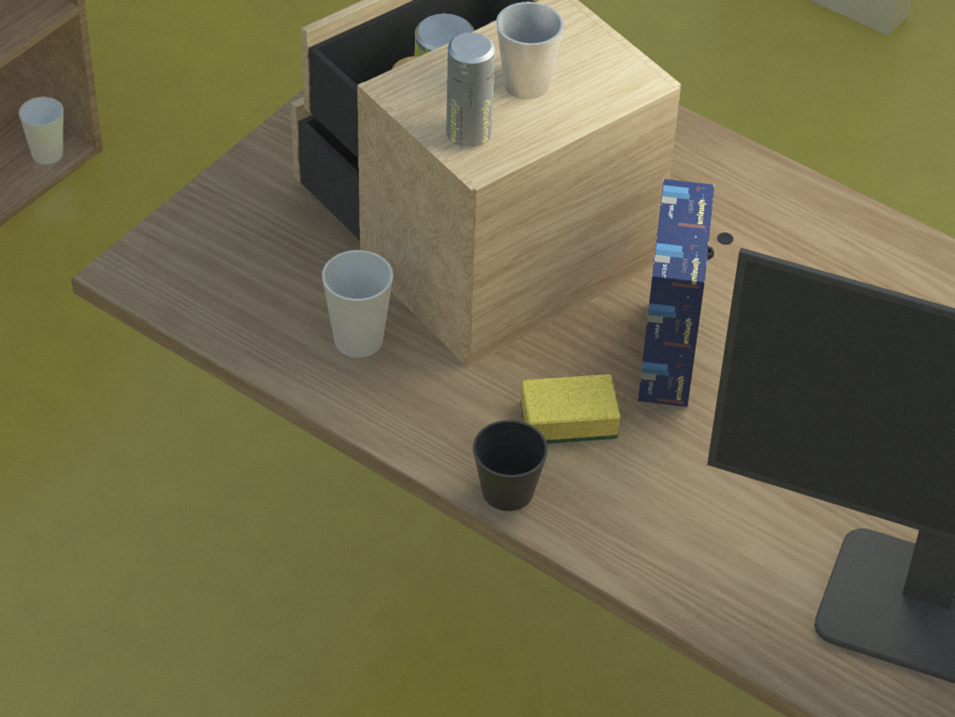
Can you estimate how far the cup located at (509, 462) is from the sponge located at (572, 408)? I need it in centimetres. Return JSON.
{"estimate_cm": 10}
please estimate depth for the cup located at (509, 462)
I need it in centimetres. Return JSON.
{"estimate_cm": 276}
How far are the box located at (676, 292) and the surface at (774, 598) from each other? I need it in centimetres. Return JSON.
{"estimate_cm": 37}
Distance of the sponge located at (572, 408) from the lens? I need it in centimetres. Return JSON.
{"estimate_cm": 279}
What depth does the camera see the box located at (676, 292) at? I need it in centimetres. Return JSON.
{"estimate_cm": 271}
